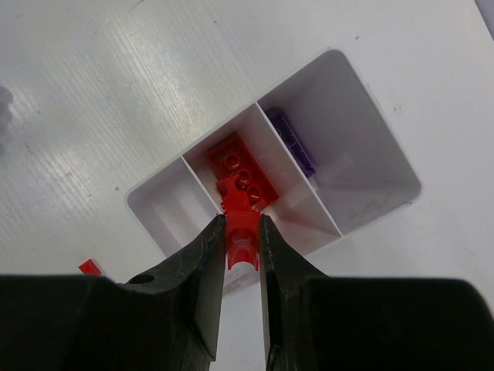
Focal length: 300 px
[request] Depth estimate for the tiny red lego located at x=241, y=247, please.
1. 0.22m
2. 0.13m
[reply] 2
